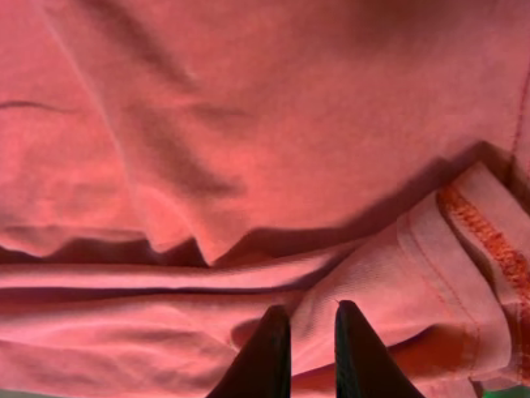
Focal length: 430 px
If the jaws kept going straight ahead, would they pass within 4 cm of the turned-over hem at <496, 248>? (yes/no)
no

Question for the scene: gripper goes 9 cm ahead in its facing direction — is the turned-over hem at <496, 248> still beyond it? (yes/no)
no

